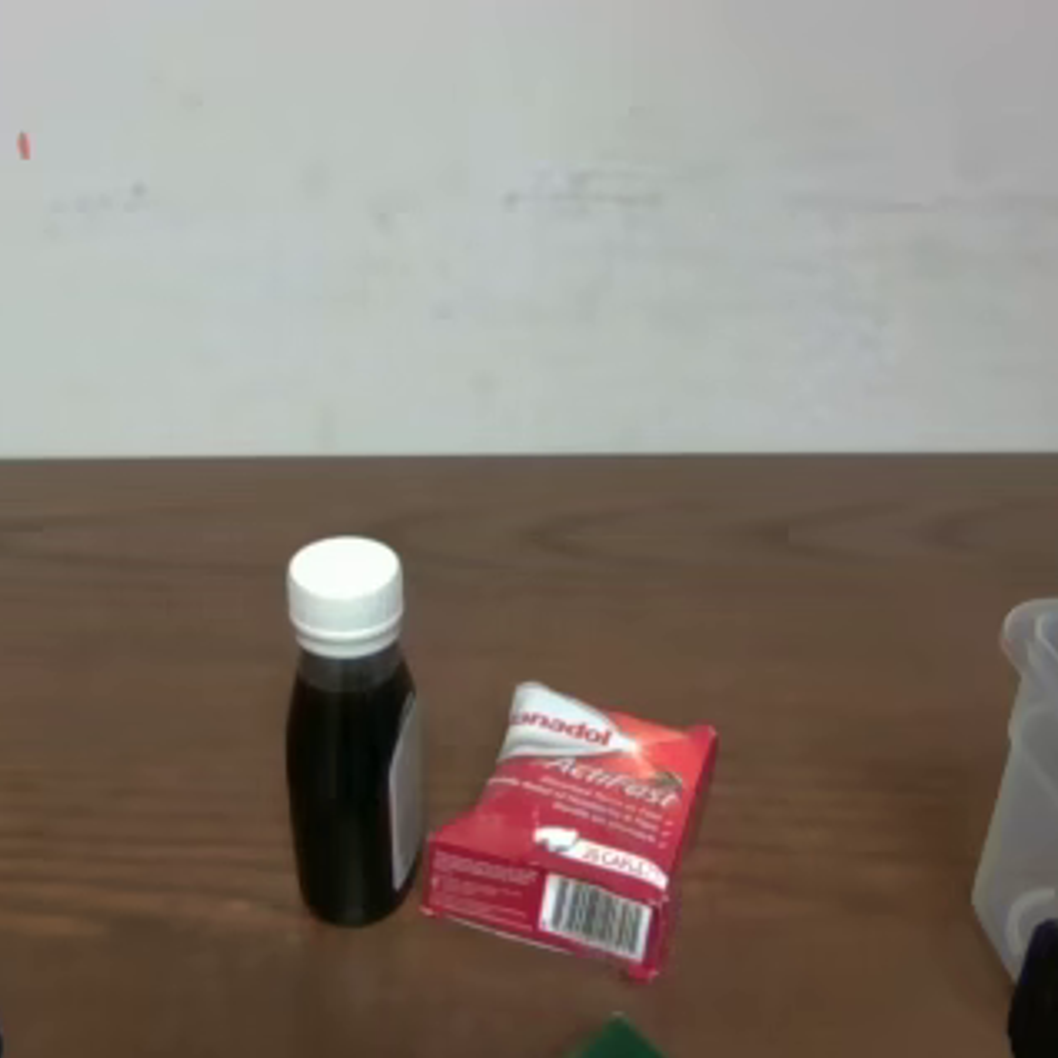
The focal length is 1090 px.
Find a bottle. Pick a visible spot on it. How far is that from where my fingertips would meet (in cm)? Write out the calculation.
Where the fingertips would meet: at (465, 983), depth ≈ 9.5 cm
Bottle: at (354, 763), depth ≈ 29.1 cm
Ahead = object depth - fingertip depth = 29.1 - 9.5 = 19.6 cm
Right of the fingertips ≈ -3.2 cm
Down from the fingertips ≈ 1.0 cm
Total distance = sqrt(ahead^2 + right^2 + down^2) = sqrt(19.6^2 + (-3.2)^2 + 1.0^2) = 19.9 cm
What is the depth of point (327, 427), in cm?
60.9
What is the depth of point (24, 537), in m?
0.537
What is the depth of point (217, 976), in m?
0.306
